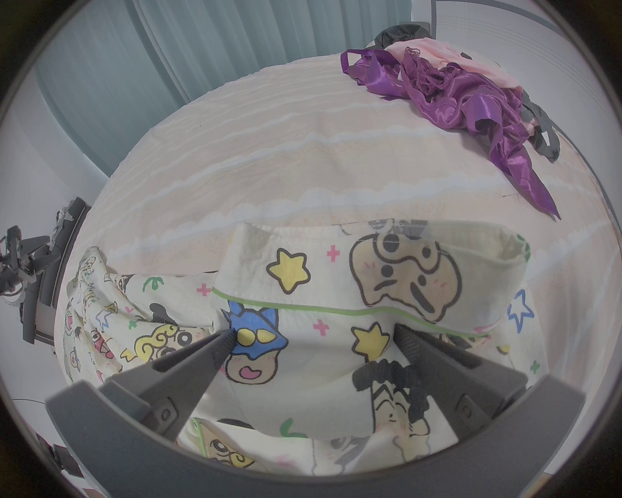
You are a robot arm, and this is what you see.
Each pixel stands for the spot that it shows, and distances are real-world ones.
* **direct distance point <374, 161>–point <188, 313>:** 6.7 inches
* **point <233, 274> camera depth:** 3.2 inches
* **distance point <307, 94> to point <372, 263>:** 12.1 inches
* **point <426, 194> z-depth:** 3.9 inches
* **point <233, 151> to point <374, 161> depth separation:** 1.9 inches
* **lens-to-point <307, 94> distance:** 8.7 inches
